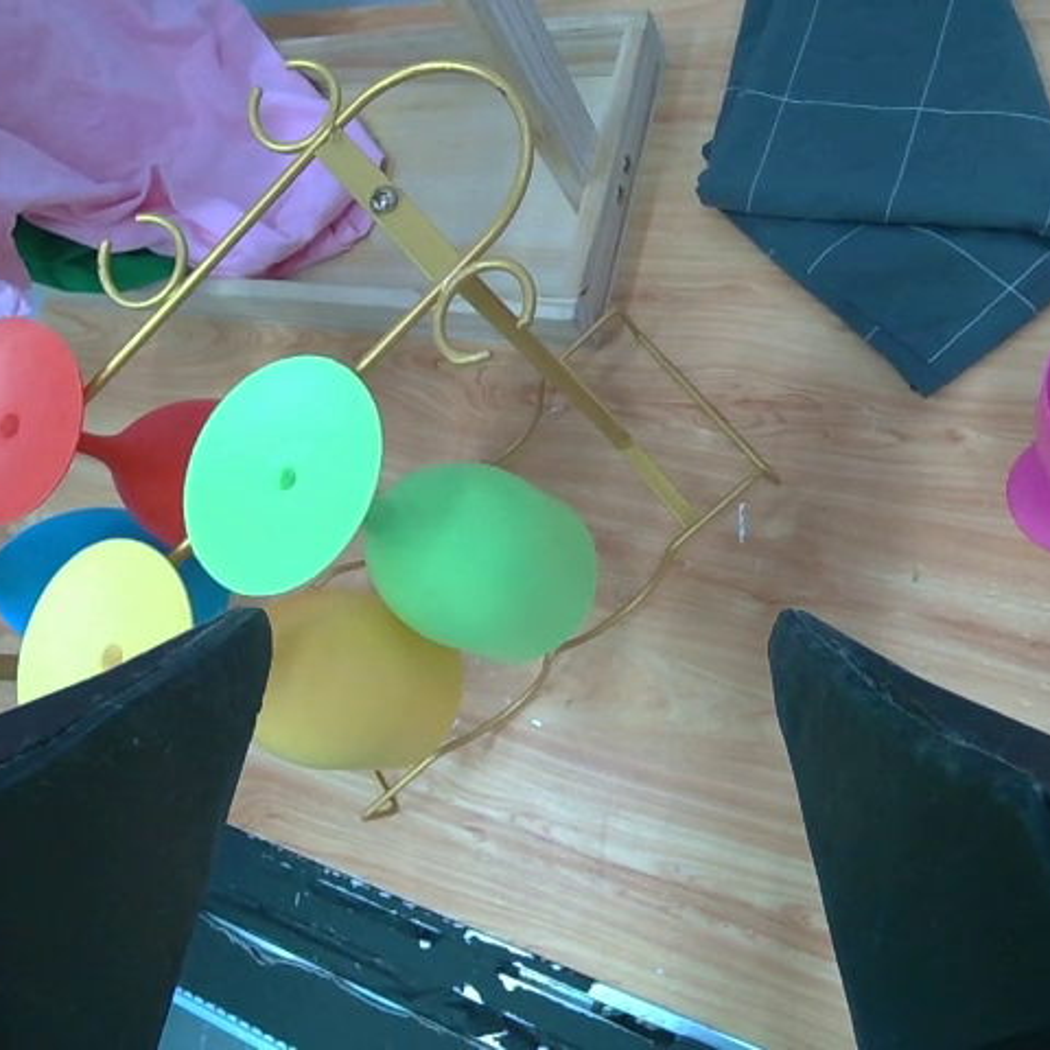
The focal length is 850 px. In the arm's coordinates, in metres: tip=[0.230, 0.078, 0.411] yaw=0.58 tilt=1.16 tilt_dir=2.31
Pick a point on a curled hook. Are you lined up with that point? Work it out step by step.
Curled hook: at (324, 132)
Where the gripper would land if lowered straight down: (777, 712)
Gap right in the image ≈ -0.099 m
Gap up in the image ≈ 0.181 m
Image right, in the arm's axes = (cos(yaw), sin(yaw)) = (cos(0.58), sin(0.58)) = (0.836, 0.548)
Image up, in the arm's axes = (-sin(yaw), cos(yaw)) = (-0.548, 0.836)
Move = gap right × image right + gap up × image up = -0.099 × (0.836, 0.548) + 0.181 × (-0.548, 0.836) = (-0.182, 0.097) m
Goal = tip + move = (0.230, 0.078) + (-0.182, 0.097) = (0.048, 0.175) m
Distance to move = √((-0.182)² + 0.097²) = 0.206 m
Lined up (within 0.02 m)? 0.206 ≥ 0.02, so no
